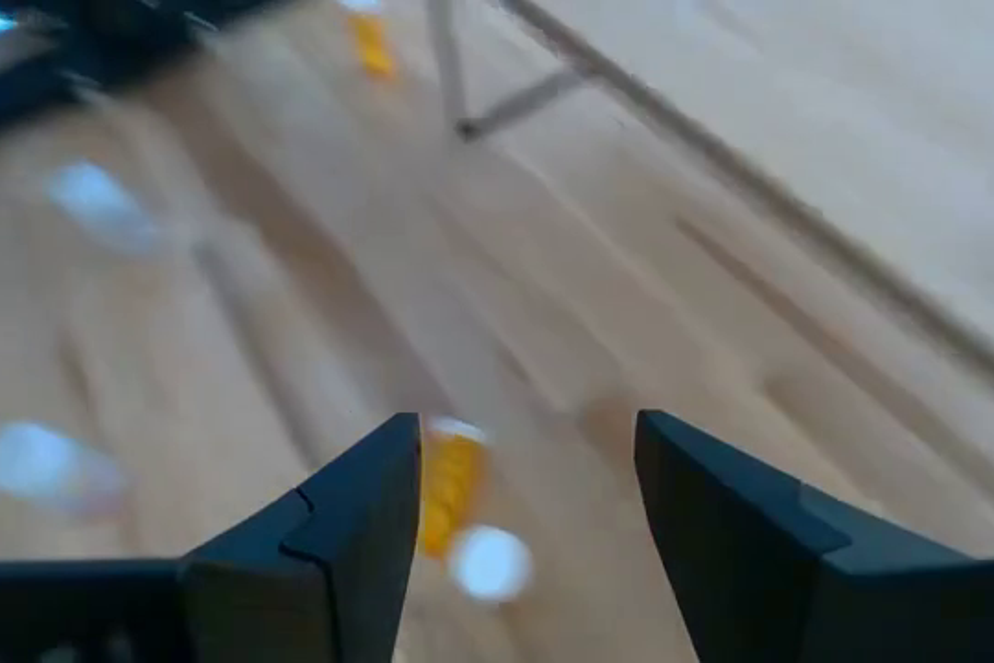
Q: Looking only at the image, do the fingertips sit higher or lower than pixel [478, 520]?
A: Higher
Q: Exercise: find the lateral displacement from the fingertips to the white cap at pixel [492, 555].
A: Left 0.7 centimetres
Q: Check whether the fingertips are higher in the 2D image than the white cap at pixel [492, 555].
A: Yes
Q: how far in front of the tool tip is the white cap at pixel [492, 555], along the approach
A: 9.4 centimetres
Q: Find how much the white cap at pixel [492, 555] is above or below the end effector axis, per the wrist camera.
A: Down 10.9 centimetres
